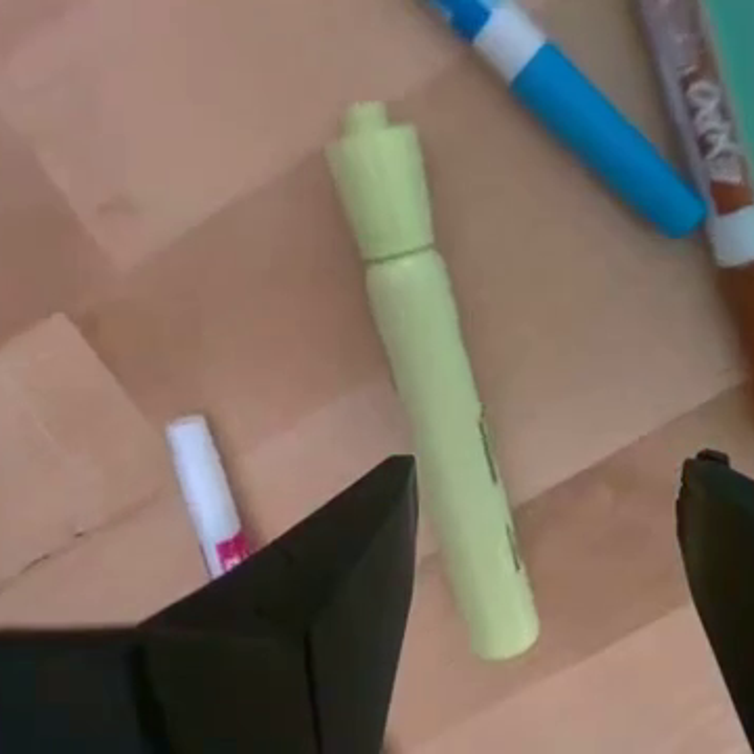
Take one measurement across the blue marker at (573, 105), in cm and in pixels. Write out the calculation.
Physical size ≈ 1.2 cm
Endpoints: (547, 130), (594, 85)
Size in the image = √((594 - 547)² + (130 - 85)²) = 65 px
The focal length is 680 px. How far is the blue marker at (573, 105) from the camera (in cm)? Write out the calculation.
Distance = focal length · physical size / size in the image = 680 · 1.2 / 65 = 12.6 cm
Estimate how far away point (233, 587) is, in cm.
6.3
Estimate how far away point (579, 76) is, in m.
0.13
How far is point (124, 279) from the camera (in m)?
0.14
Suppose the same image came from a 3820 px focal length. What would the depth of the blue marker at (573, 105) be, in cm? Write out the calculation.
Distance = focal length · physical size / size in the image = 3820 · 1.2 / 65 = 70.5 cm
